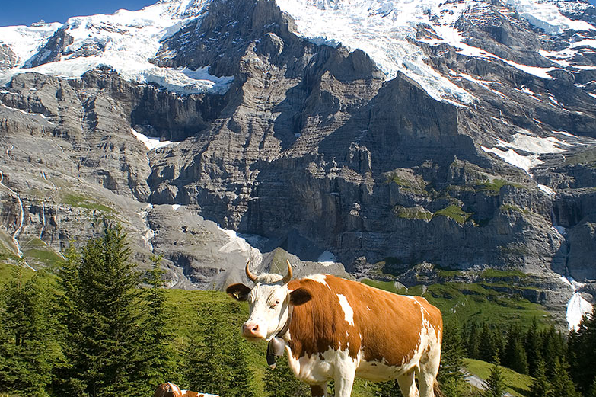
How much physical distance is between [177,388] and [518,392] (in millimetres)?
70850

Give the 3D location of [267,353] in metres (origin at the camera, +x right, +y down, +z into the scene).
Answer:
(-0.66, 3.45, 10.07)

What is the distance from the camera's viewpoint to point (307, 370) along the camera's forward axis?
1055 cm

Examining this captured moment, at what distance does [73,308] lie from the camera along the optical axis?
2157cm

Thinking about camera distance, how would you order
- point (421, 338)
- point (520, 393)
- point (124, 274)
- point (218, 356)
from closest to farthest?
point (421, 338) < point (124, 274) < point (218, 356) < point (520, 393)

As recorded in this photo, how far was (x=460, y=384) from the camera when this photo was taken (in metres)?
52.8

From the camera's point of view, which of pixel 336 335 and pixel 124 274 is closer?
pixel 336 335

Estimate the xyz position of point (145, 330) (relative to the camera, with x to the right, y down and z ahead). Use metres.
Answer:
(-7.68, 6.70, 23.42)

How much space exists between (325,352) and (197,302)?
65.1m

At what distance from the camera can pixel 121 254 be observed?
24471mm

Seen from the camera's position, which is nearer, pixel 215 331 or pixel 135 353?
pixel 135 353

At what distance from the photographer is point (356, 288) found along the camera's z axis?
12.0 meters

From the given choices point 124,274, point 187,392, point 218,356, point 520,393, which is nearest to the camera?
point 187,392

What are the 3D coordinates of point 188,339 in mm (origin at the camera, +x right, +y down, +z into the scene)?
(-8270, 10728, 34892)

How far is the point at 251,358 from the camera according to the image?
4539cm

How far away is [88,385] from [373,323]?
52.6ft

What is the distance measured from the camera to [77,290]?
23035 millimetres

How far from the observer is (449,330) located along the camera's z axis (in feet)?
212

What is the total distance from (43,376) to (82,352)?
1.74m

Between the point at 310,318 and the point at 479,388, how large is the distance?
6507 cm

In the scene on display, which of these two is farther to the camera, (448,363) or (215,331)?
(448,363)

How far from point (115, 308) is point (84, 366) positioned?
2.92 m

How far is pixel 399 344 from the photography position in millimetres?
11811
